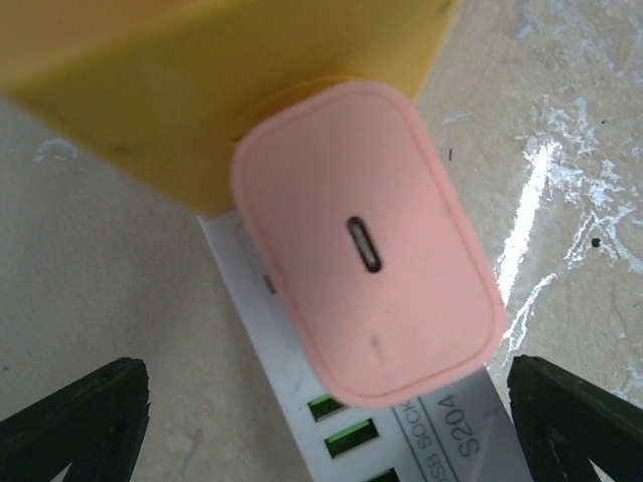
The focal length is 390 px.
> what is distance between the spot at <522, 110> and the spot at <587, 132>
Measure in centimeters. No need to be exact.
~2 cm
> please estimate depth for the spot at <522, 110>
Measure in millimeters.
~131 mm
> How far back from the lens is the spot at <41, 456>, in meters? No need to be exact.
~0.06 m
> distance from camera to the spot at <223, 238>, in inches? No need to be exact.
~4 in
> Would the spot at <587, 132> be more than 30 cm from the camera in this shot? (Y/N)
N
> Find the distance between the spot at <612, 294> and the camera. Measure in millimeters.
~125 mm
